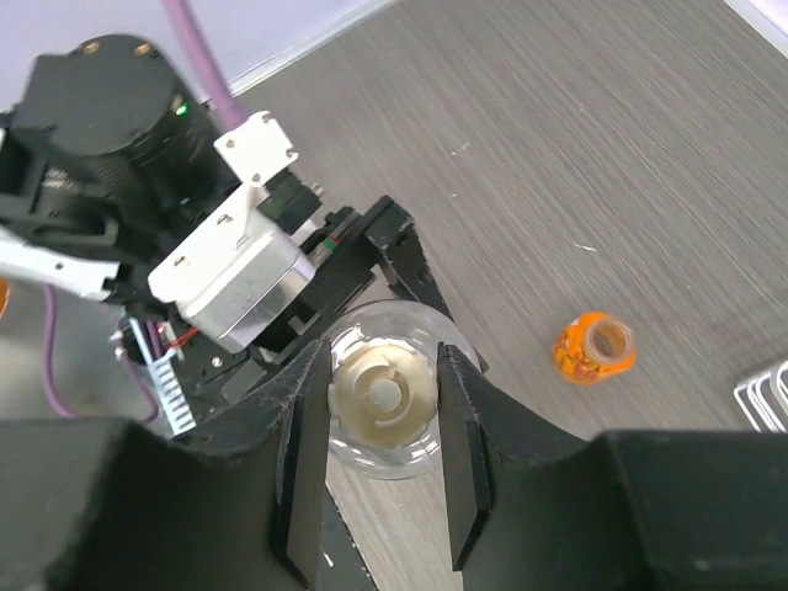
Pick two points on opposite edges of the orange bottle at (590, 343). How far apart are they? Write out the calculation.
Physical size: about 5.8 cm
Edges: (579, 317), (605, 378)
Size in pixels = sqrt((605 - 579)^2 + (378 - 317)^2) = 66 px
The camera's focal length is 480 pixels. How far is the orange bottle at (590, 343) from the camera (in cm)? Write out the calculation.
Depth = focal length * physical size / size in pixels = 480 * 5.8 / 66 = 42.2 cm
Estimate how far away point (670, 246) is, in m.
0.519
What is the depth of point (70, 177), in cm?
19.7
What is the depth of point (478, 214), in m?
0.559
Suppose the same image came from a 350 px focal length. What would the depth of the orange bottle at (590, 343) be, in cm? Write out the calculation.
Depth = focal length * physical size / size in pixels = 350 * 5.8 / 66 = 30.8 cm
